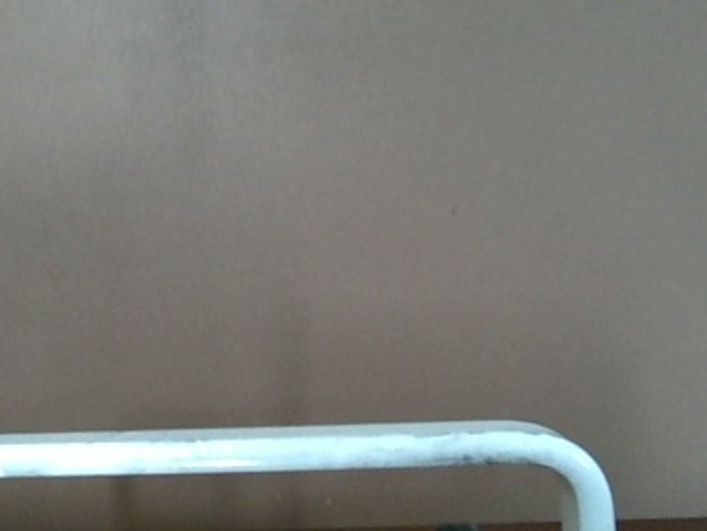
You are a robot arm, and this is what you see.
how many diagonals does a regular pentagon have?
a regular pentagon has five diagonals.
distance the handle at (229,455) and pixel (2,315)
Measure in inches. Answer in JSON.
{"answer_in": 6.6}
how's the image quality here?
dim, grainy and a bit blurry
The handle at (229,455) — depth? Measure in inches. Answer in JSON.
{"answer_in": 6.7}
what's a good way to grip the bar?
close the gripper around the straight part, away from the bend.
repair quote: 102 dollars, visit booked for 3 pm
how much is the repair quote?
the repair quote is 102 dollars.
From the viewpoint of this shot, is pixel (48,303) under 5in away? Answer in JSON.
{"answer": false}
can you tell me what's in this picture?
a worn white bar with a rounded bend at its right end, in front of a plain brownish-grey surface.
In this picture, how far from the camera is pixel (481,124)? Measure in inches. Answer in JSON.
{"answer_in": 11.8}
